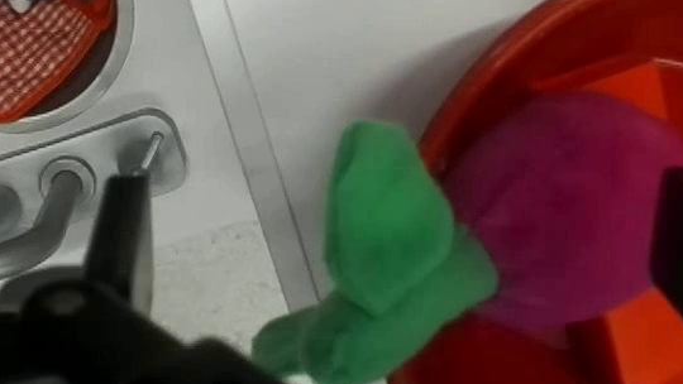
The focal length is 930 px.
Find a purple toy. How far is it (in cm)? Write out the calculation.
Position in the image: (553, 182)
Edges: (505, 323), (608, 97)
Apparent span = √((608 - 505)² + (323 - 97)²) = 248 px
Actual span ≈ 5.6 cm
Distance = focal length · actual span / apparent span = 930 · 5.6 / 248 = 21.0 cm
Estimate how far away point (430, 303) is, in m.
0.18
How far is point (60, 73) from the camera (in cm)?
62.2
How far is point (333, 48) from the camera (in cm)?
24.0
